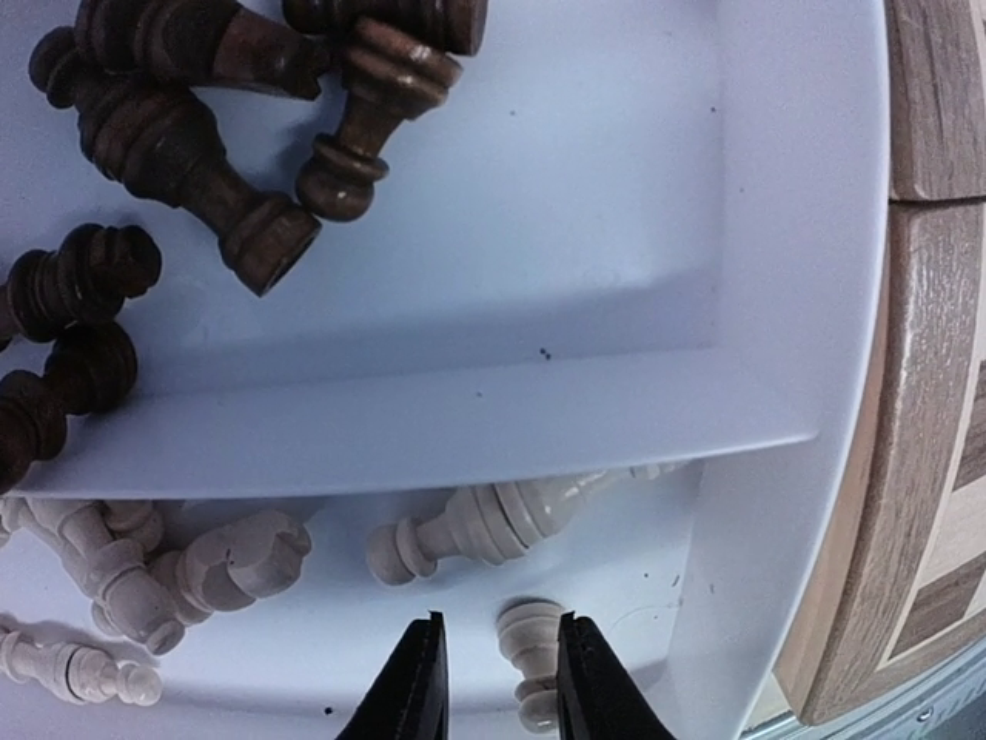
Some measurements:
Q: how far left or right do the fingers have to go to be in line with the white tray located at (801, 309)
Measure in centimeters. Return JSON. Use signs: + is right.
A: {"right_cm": 3.9}
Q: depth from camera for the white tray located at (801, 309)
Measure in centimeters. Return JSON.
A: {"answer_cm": 6.4}
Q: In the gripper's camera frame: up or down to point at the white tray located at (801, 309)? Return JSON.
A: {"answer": "up"}
